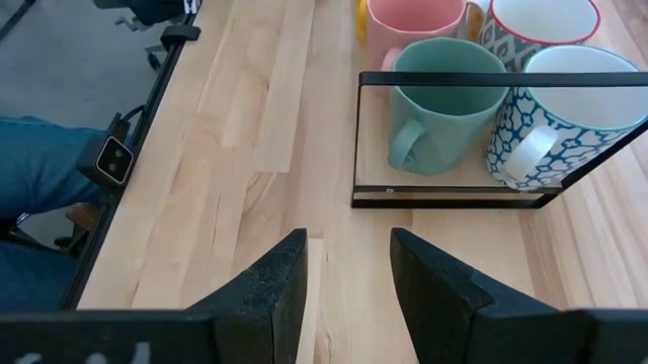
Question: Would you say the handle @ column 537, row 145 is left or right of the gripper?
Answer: right

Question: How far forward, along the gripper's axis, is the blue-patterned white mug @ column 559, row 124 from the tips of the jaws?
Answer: 12.6 centimeters

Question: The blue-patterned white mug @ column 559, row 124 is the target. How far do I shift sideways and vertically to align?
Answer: right 15.2 centimeters; up 1.6 centimeters

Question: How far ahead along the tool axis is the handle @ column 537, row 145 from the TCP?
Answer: 12.4 centimeters

